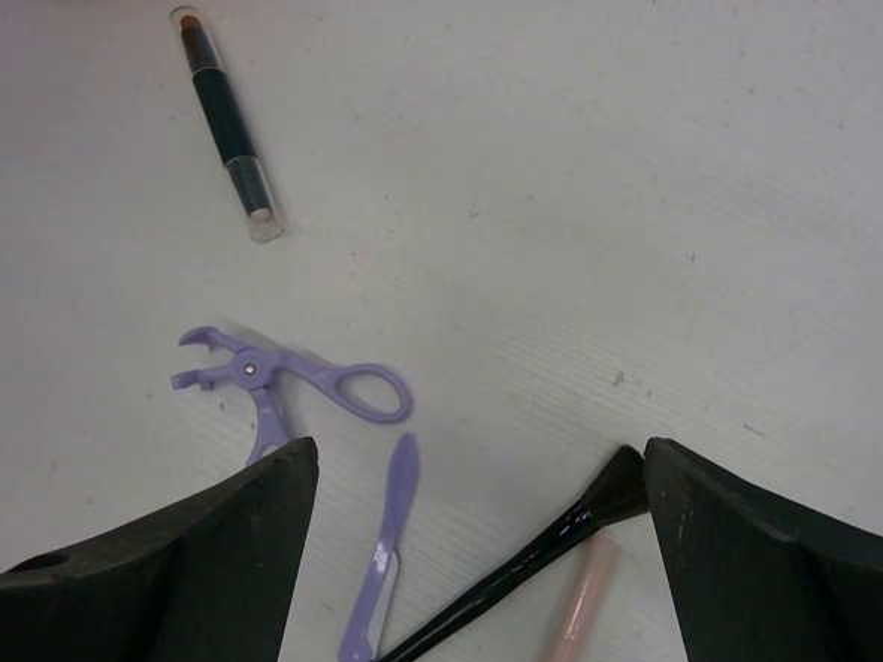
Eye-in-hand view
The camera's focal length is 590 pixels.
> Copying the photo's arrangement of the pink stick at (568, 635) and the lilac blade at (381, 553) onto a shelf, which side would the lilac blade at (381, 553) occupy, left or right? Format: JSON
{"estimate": "left"}
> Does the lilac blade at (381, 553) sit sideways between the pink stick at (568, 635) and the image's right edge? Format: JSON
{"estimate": "no"}
